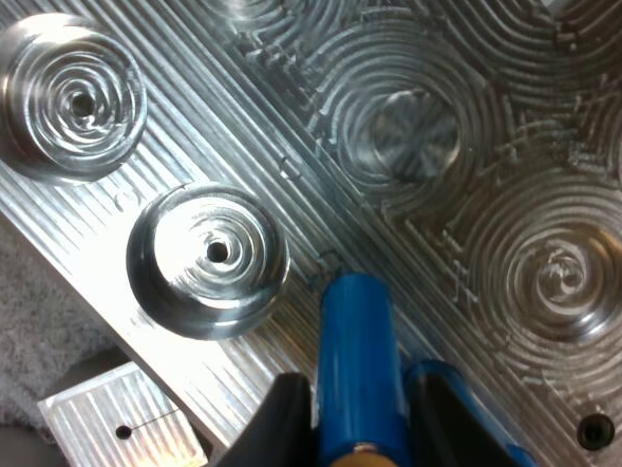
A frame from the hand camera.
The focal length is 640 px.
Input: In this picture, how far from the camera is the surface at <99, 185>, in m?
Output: Roughly 0.160 m.
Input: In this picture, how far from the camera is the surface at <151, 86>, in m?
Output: Roughly 0.156 m.
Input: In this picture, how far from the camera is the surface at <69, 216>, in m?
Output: Roughly 0.161 m.
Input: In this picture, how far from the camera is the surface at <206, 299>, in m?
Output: Roughly 0.167 m.
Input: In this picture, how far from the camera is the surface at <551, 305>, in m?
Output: Roughly 0.166 m.
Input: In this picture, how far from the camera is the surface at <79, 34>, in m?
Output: Roughly 0.155 m.
